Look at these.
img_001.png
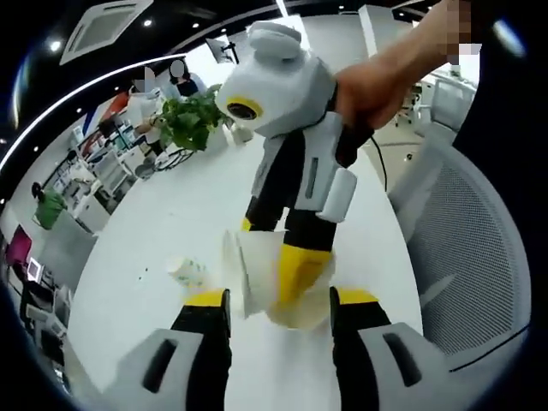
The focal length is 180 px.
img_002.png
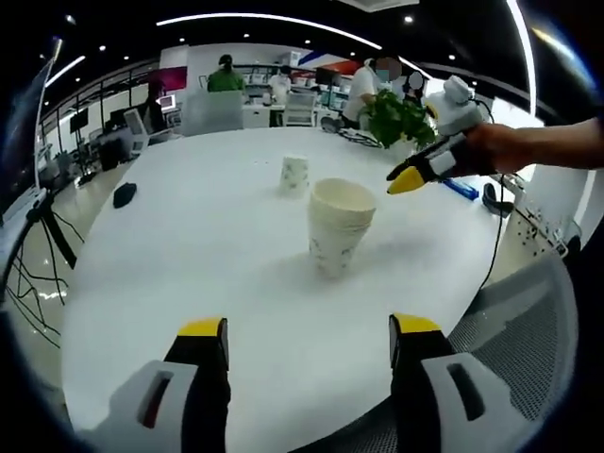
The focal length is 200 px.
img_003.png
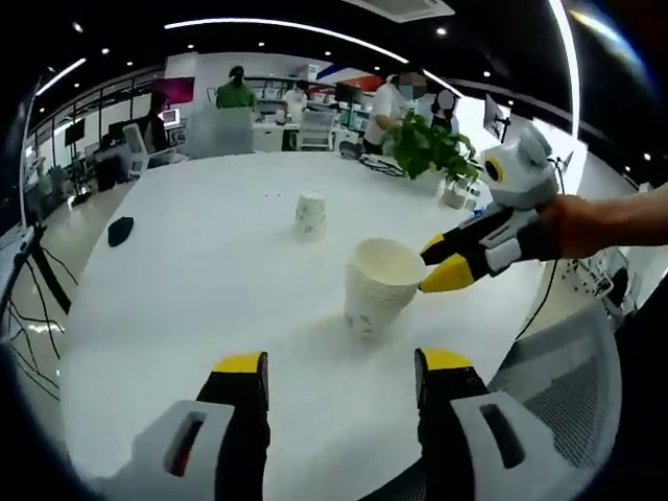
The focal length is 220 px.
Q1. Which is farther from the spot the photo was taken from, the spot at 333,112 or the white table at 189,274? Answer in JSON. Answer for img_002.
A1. {"estimate": "spot at 333,112"}

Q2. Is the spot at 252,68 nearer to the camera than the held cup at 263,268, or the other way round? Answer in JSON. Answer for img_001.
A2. {"estimate": "spot at 252,68"}

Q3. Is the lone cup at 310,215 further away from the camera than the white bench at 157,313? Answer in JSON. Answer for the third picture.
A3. {"estimate": true}

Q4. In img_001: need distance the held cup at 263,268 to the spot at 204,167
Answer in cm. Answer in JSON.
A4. {"estimate_cm": 64.8}

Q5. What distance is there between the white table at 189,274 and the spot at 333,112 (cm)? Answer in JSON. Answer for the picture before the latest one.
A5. {"estimate_cm": 332.3}

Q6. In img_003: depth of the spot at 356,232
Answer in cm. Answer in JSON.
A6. {"estimate_cm": 47.3}

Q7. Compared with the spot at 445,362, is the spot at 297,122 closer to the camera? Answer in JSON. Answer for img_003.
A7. {"estimate": false}

